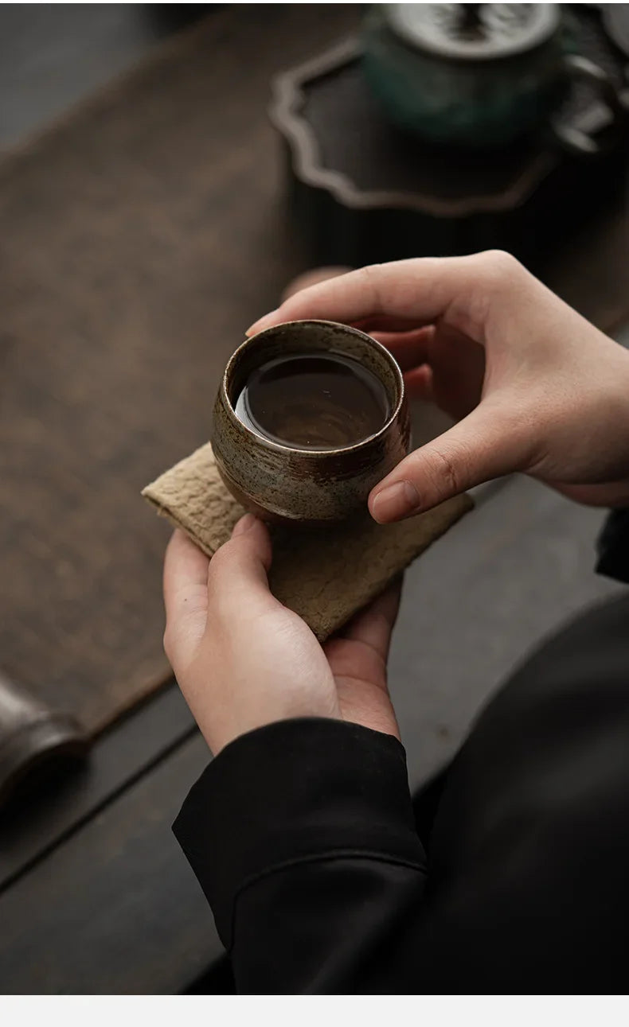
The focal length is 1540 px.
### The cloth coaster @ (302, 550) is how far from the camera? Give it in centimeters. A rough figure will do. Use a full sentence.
From the viewpoint of this photo, the cloth coaster @ (302, 550) is 56 centimeters away.

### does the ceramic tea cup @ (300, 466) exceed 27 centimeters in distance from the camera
yep

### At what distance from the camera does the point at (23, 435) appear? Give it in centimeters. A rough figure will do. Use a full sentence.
The distance from the camera to the point at (23, 435) is 74 centimeters.

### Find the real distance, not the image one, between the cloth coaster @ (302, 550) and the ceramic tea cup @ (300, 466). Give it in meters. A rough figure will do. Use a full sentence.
The ceramic tea cup @ (300, 466) lies at a distance from the cloth coaster @ (302, 550) of about 0.07 meters.

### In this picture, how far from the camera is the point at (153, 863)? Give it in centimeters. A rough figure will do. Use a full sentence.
Seen from the camera, the point at (153, 863) lies at a depth of 60 centimeters.

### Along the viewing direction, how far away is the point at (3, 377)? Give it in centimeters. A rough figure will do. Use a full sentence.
The estimated depth of the point at (3, 377) from the camera is 77 centimeters.

